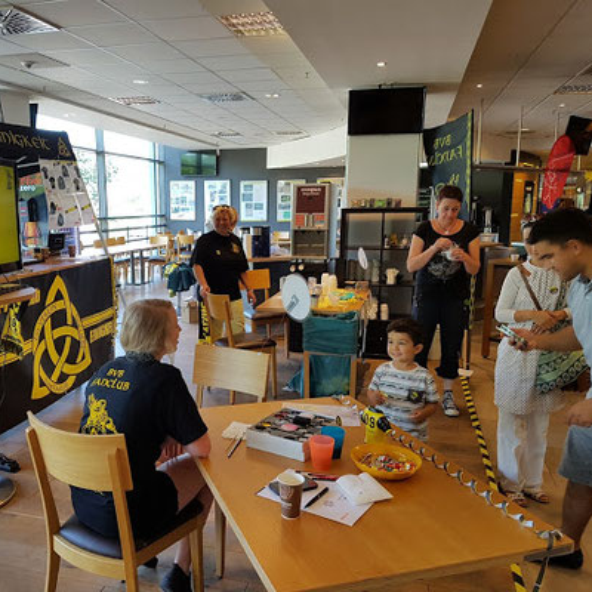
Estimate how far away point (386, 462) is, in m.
1.687
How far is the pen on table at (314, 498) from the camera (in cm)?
149.9
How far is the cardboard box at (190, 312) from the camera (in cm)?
717.4
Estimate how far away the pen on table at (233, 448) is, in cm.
183.1
